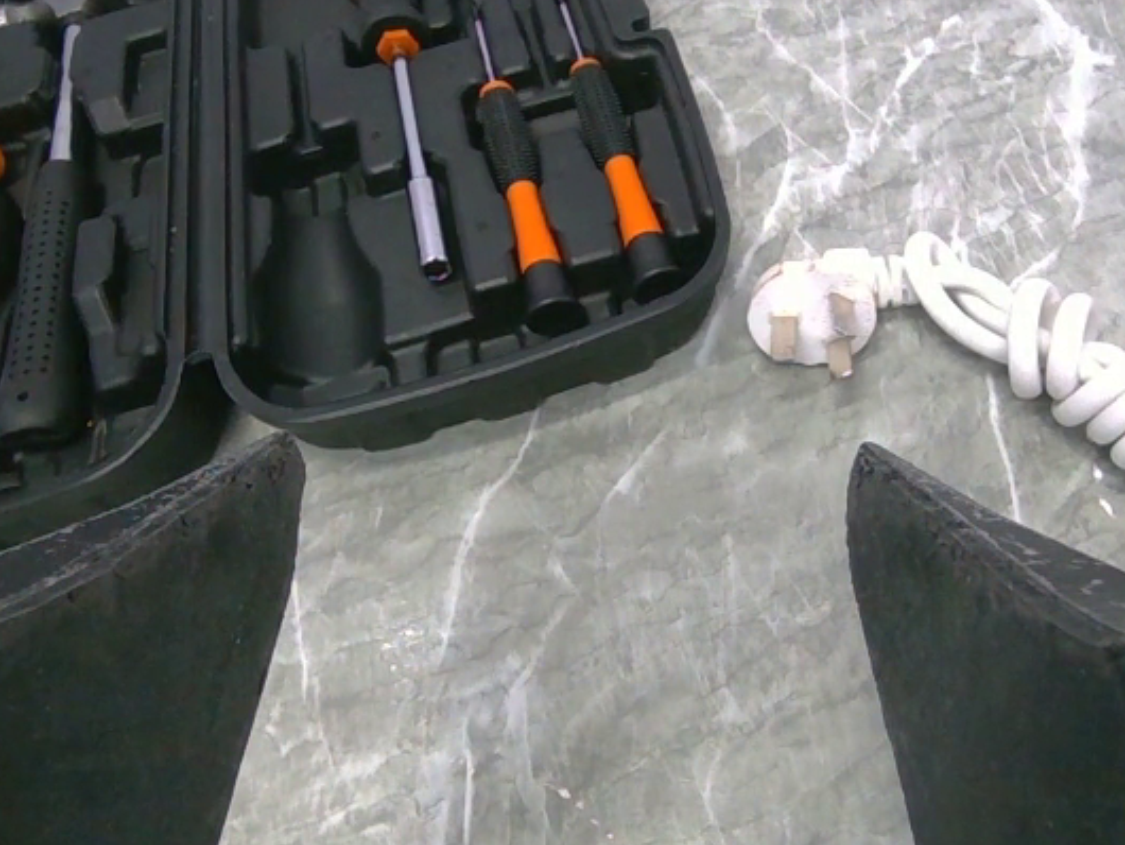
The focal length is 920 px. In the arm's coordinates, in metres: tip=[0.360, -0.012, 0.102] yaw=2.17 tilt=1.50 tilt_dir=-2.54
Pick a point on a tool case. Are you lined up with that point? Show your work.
Tool case: pixel (253, 300)
Going straight down, the gripper lands at: (637, 634)
Gap right in the image ≈ -0.104 m
Gap up in the image ≈ 0.088 m
Image right, in the arm's axes = (cos(yaw), sin(yaw)) = (cos(2.17), sin(2.17)) = (-0.564, 0.826)
Image up, in the arm's axes = (-sin(yaw), cos(yaw)) = (-0.826, -0.564)
Move = gap right · image right + gap up · image up = -0.104 · (-0.564, 0.826) + 0.088 · (-0.826, -0.564) = (-0.014, -0.136) m
Target = tip + move = (0.360, -0.012) + (-0.014, -0.136) = (0.346, -0.148) m
Length of the move = √((-0.014)² + (-0.136)²) = 0.137 m
Lined up (within 0.02 m)? 0.137 ≥ 0.02, so no
